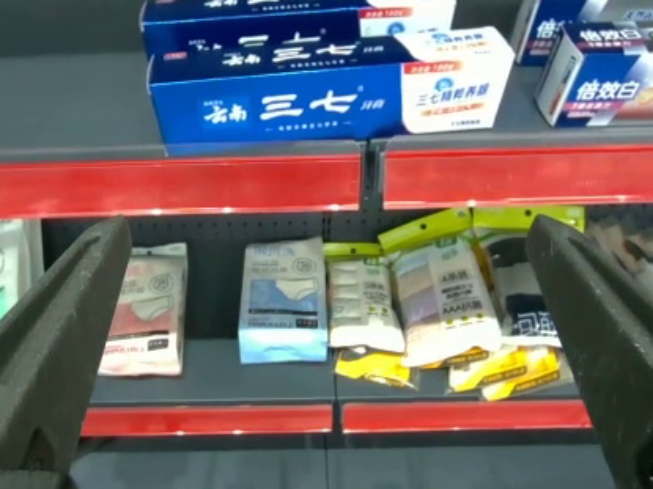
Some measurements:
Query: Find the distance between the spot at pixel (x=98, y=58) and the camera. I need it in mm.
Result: 412 mm
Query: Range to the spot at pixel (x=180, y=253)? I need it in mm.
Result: 743 mm
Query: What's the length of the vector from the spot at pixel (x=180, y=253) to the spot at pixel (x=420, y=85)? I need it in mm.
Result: 521 mm
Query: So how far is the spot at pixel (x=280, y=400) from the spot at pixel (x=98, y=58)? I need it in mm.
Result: 440 mm
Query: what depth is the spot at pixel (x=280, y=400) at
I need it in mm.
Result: 644 mm
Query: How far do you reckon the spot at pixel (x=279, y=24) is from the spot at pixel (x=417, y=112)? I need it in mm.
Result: 116 mm
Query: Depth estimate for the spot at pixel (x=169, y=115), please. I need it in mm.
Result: 301 mm
